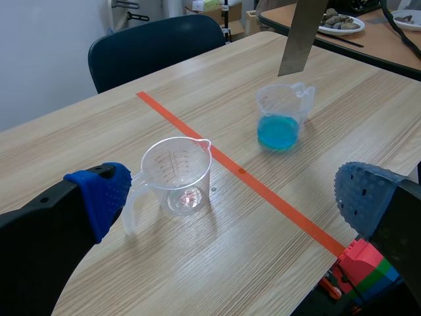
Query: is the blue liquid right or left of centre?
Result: right
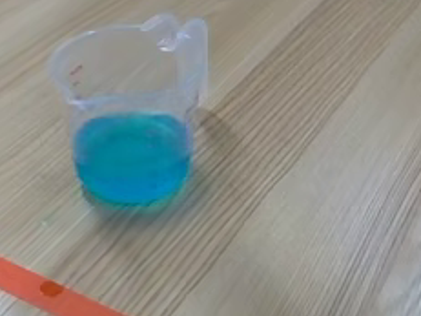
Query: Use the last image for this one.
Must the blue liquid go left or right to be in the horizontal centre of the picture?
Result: right
